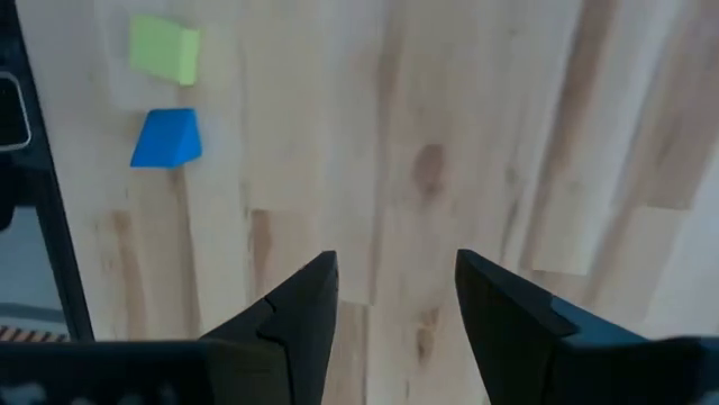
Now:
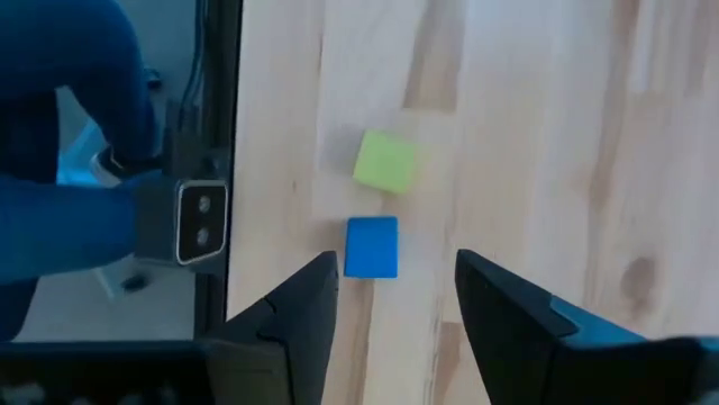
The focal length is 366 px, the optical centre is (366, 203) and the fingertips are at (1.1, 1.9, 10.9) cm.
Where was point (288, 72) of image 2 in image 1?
out of view
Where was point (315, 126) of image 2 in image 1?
[95, 10]
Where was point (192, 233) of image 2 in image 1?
out of view
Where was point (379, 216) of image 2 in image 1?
[178, 108]
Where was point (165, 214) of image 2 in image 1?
out of view
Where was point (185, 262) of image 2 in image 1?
out of view
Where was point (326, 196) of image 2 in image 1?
[123, 86]
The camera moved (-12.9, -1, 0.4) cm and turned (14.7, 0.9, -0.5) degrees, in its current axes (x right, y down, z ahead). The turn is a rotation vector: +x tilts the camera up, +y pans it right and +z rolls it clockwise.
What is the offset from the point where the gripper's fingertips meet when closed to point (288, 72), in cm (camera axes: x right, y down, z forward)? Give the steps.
Match in image 1: out of view, so can't triangulate
Depth by eye ≈ 22.5 cm
Right of the camera = (x - centre x) · depth / focal length = (288 - 366) · 22.5 / 366 = -4.8 cm
Down from the camera = (y - centre y) · depth / focal length = (72 - 203) · 22.5 / 366 = -8.1 cm
Offset = (right, down, depth) - fingertips = (-4.8, -8.1, 22.5) - (1.1, 1.9, 10.9) = (-5.9, -10.0, 11.6) cm
Would closing now pinch that exact spot? no
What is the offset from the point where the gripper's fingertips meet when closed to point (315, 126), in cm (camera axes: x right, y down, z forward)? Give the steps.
Match in image 1: (95, 10)
Lens distortion: small
Without the rotation = (95, 10) rotated by (-14.7, -0.9, 0.5) degrees = (113, 114)
Disparity in x = 113 - 315 = -202 px
Pixels from centre = 113 - 366 = -253 px
Depth = (focal length · move right - pixels from centre · move ahead) / disparity = (366 · (-12.9) - (-253) · 0.4) / (-202) = (-4721.4 - (-101.2)) / (-202) = -4620.2 / (-202) = 22.9 cm
Right of the camera = (x - centre x) · depth / focal length = (315 - 366) · 22.9 / 366 = -3.2 cm
Down from the camera = (y - centre y) · depth / focal length = (126 - 203) · 22.9 / 366 = -4.8 cm
Offset = (right, down, depth) - fingertips = (-3.2, -4.8, 22.9) - (1.1, 1.9, 10.9) = (-4.3, -6.7, 12.0) cm
Would closing now pinch that exact spot? no
